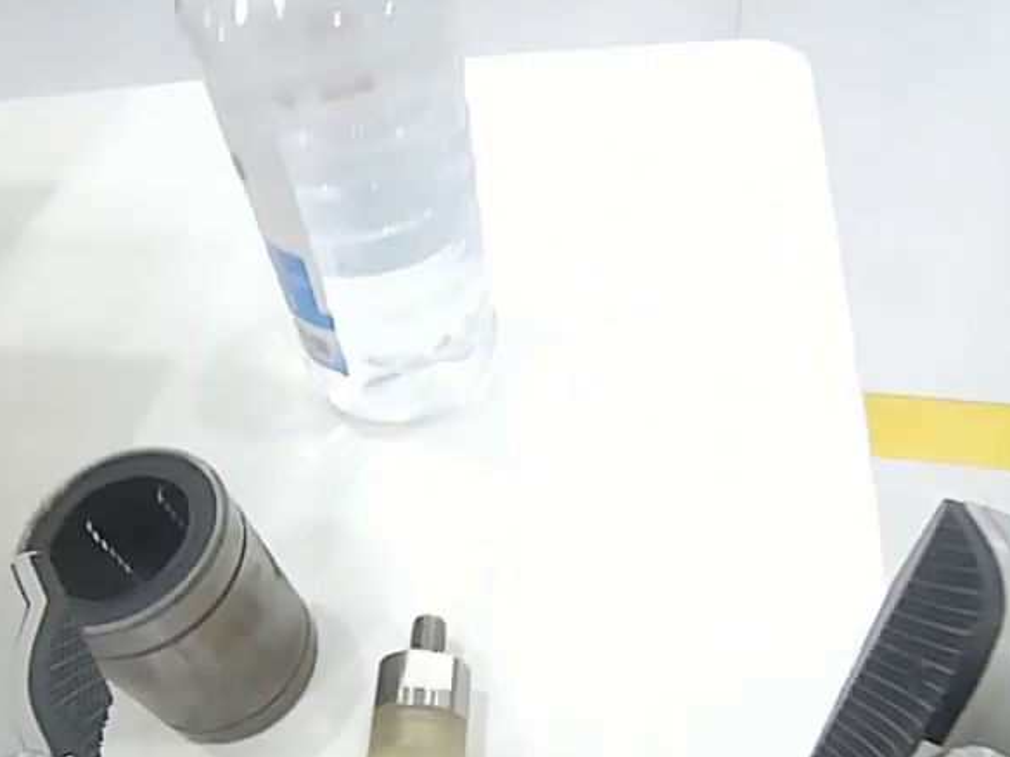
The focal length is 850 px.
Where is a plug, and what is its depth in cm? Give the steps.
Pixel: (422, 752)
Edges: (370, 731), (468, 741)
Size in the image = sqrt((468 - 370)^2 + (741 - 731)^2) = 99 px
True size ≈ 2.4 cm
Distance = focal length * true size / size in the image = 850 * 2.4 / 99 = 20.6 cm
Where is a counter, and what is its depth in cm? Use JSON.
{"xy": [666, 235], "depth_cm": 32.9}
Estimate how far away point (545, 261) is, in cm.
33.1
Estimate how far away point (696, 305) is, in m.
0.30
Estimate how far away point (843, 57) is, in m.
1.46
